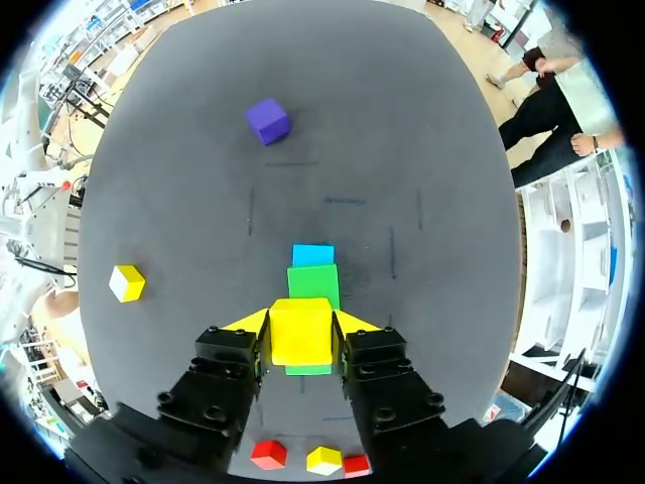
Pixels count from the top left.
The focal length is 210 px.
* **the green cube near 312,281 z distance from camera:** 0.127 meters
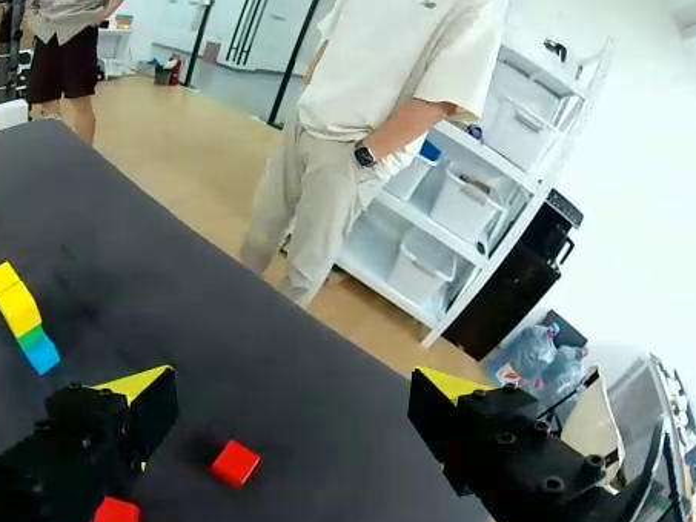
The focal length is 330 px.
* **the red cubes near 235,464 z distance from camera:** 0.214 meters
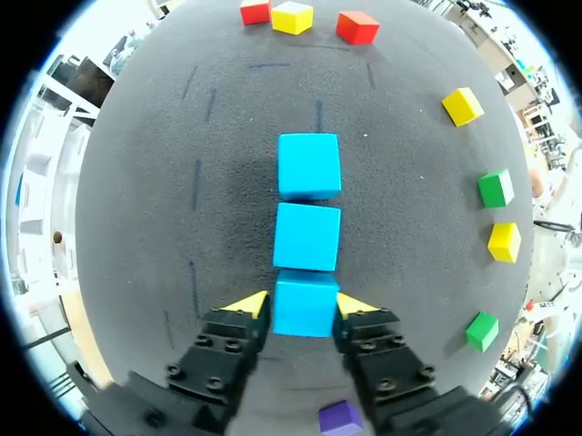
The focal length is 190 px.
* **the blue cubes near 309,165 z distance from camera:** 0.087 meters
